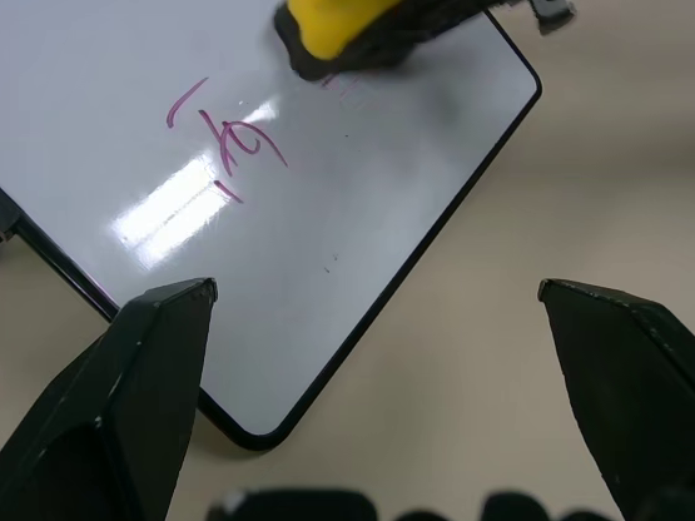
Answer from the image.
Looking through the camera, pixel <107, 117> is about 16.7 cm away.
The depth of pixel <107, 158> is 16.4 cm.
The segment joining pixel <113, 103> and pixel <238, 168> has a length of 4.8 cm.
From where the picture was taken, pixel <238, 168> is about 18.8 cm away.
The camera depth at pixel <149, 226> is 16.6 cm.
Along the camera's viewing axis, pixel <619, 356> is 7.8 cm out.
The camera depth at pixel <113, 103> is 16.9 cm.
The distance from the camera to pixel <303, 296> comes out to 18.9 cm.
